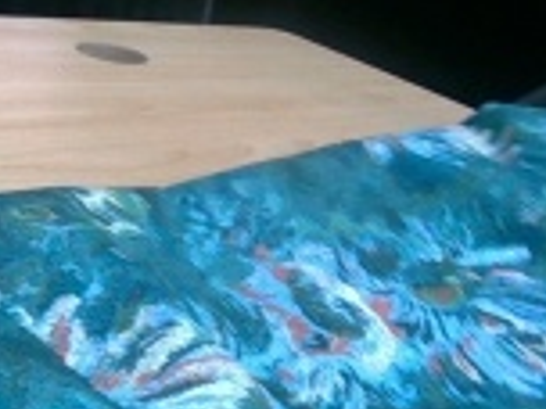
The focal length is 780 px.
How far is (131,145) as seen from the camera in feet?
1.217

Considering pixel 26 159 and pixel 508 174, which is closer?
pixel 26 159

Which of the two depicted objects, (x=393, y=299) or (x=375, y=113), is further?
(x=375, y=113)

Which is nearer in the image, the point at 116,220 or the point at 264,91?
the point at 116,220

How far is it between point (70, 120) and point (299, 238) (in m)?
0.156

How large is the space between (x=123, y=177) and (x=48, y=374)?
0.166 metres

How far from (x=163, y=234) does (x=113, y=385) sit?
0.295 feet

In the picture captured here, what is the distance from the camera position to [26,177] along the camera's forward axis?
0.310 m

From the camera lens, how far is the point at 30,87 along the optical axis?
1.357ft

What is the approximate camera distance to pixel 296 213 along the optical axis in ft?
0.996

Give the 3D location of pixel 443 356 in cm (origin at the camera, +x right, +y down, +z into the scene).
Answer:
(5.3, 4.9, 25.3)

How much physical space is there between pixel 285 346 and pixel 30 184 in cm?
13.1

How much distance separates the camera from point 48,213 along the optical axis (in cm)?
23.8

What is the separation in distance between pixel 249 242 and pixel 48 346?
10.9 centimetres

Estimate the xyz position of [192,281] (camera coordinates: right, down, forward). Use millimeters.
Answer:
(-26, 25, 246)

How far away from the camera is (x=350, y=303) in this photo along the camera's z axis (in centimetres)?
26.9

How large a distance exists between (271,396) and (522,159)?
0.204 m

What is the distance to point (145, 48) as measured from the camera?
559 mm

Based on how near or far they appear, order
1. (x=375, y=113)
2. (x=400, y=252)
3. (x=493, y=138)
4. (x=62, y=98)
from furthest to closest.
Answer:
(x=375, y=113) > (x=62, y=98) > (x=493, y=138) > (x=400, y=252)

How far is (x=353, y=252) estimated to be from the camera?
293 millimetres

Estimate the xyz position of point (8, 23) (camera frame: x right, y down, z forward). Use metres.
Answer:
(-0.185, -0.127, 0.532)

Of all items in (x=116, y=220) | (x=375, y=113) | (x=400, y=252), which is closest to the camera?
(x=116, y=220)

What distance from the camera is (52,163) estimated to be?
329 mm
